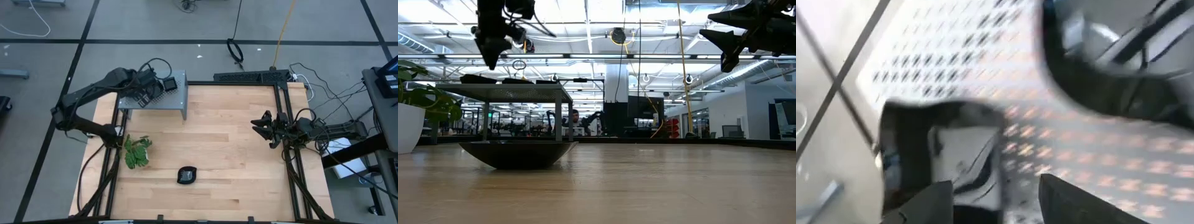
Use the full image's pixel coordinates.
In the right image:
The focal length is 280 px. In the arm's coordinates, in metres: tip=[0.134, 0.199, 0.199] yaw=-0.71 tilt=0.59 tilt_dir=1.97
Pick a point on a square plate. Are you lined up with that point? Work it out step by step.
Square plate: at (949, 150)
Spot straight below the gripper: (1043, 158)
Error right in the picture ≈ -0.063 m
Error up in the picture ≈ 0.001 m
Picture right, in the arm's axes = (cos(yaw), sin(yaw)) = (cos(-0.71), sin(-0.71)) = (0.758, -0.652)
Picture up, in the arm's axes = (-sin(yaw), cos(yaw)) = (0.652, 0.758)
Move = error right × picture right + error up × picture up = -0.063 × (0.758, -0.652) + 0.001 × (0.652, 0.758) = (-0.047, 0.042) m
Target = tip + move = (0.134, 0.199) + (-0.047, 0.042) = (0.087, 0.241) m
Length of the move = √((-0.047)² + 0.042²) = 0.063 m
Lined up (within 0.02 m)? 0.063 ≥ 0.02, so no
